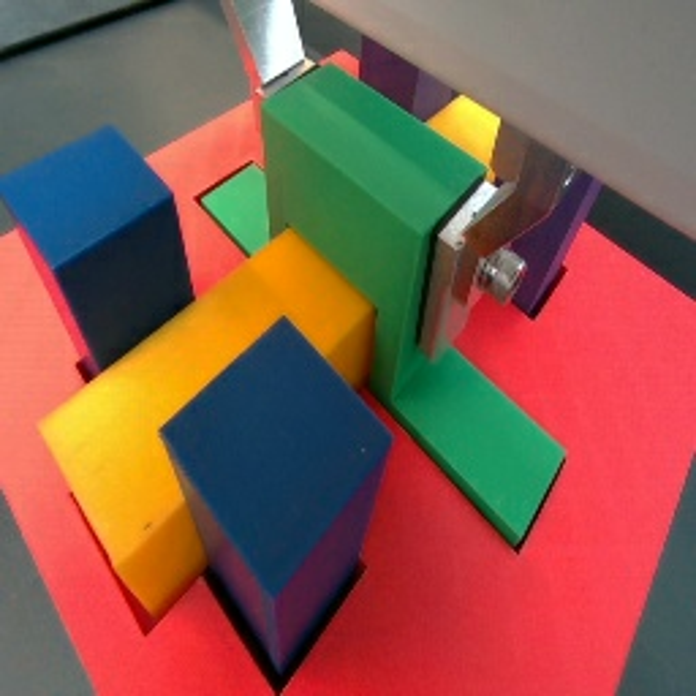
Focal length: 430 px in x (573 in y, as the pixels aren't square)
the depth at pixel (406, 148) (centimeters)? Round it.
11 centimeters

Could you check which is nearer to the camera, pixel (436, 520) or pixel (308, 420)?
pixel (308, 420)

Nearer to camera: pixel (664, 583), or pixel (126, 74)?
pixel (664, 583)

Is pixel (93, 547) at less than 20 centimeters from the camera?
yes

